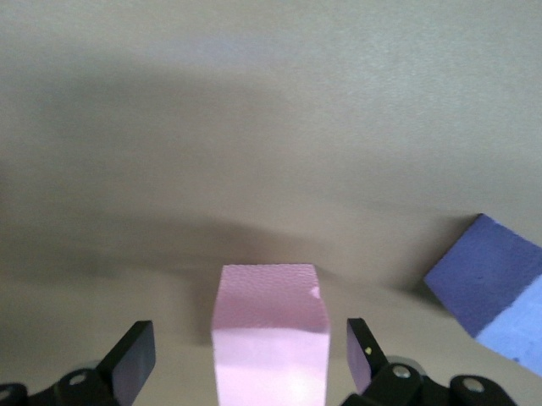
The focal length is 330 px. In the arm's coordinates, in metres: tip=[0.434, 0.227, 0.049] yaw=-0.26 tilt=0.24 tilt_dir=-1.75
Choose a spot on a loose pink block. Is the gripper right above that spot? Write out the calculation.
Loose pink block: pixel (269, 339)
Where the gripper would land: (251, 313)
Error right in the image ≈ 0.009 m
Error up in the image ≈ -0.008 m
Image right, in the arm's axes = (cos(yaw), sin(yaw)) = (cos(-0.26), sin(-0.26)) = (0.966, -0.257)
Image up, in the arm's axes = (-sin(yaw), cos(yaw)) = (0.257, 0.966)
Move = error right × image right + error up × image up = 0.009 × (0.966, -0.257) + (-0.008) × (0.257, 0.966) = (0.007, -0.010) m
Goal = tip + move = (0.434, 0.227) + (0.007, -0.010) = (0.441, 0.217) m
Distance to move = √(0.007² + (-0.010)²) = 0.012 m
Lined up (within 0.02 m)? 0.012 < 0.02, so yes
